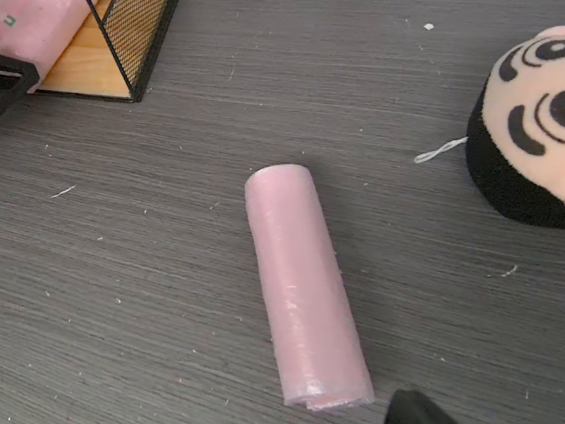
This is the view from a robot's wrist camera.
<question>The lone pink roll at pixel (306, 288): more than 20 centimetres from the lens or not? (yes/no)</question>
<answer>yes</answer>
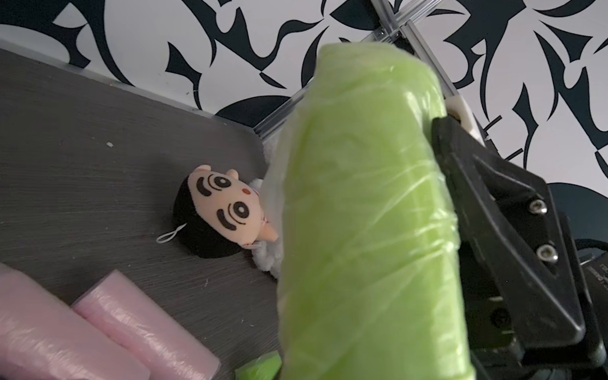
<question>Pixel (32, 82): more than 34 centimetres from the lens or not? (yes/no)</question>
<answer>yes</answer>
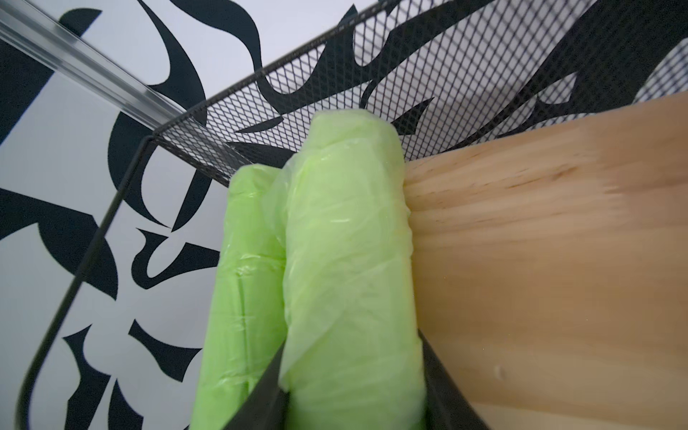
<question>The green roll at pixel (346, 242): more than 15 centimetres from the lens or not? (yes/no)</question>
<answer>no</answer>
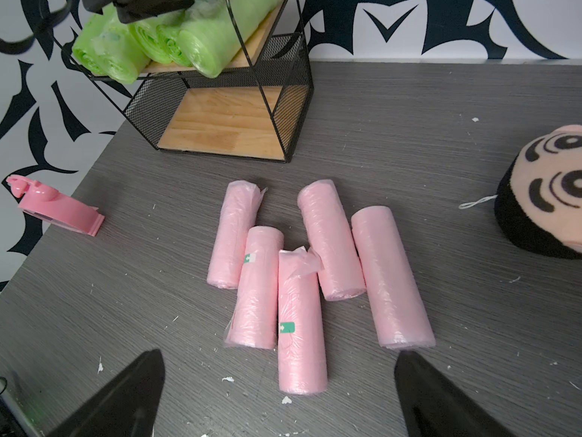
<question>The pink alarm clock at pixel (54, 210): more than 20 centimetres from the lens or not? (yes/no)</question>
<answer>yes</answer>
